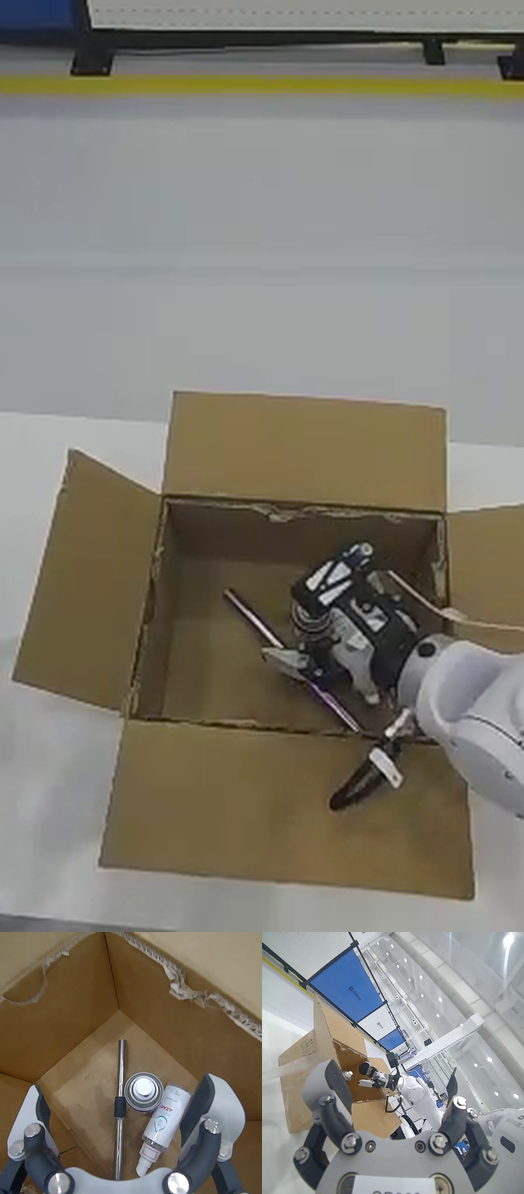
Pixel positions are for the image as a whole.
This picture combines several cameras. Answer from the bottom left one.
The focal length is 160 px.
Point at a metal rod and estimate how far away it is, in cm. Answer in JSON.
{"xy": [121, 1080], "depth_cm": 27.2}
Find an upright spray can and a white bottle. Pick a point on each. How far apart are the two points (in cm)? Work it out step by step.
Upright spray can: pixel (143, 1092), depth ≈ 17.0 cm
White bottle: pixel (163, 1117), depth ≈ 21.9 cm
Difference across the image ≈ 5.1 cm
Depth difference = 21.9 - 17.0 = 4.9 cm
Straight-line distance = sqrt(difference across the image^2 + depth difference^2) = sqrt(5.1^2 + 4.9^2) = 7.1 cm
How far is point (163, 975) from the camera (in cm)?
15.9
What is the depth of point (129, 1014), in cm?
29.6
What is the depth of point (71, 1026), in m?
0.266
